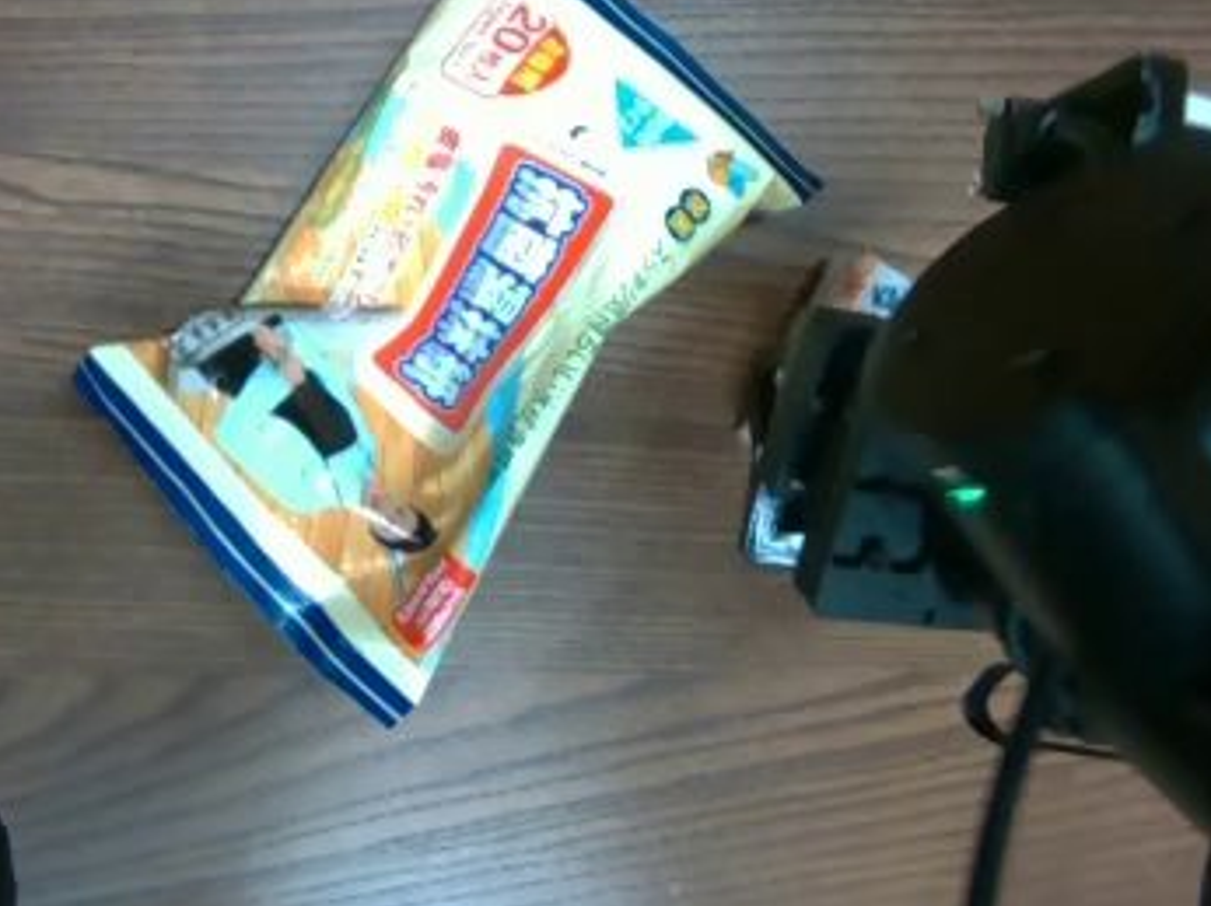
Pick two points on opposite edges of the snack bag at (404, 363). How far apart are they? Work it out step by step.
Physical size ≈ 22.0 cm
Edges: (222, 562), (685, 56)
Apparent size = sqrt((685 - 222)^2 + (562 - 56)^2) = 686 px
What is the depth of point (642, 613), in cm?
40.4
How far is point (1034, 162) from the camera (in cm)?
24.7
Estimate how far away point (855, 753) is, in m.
0.429
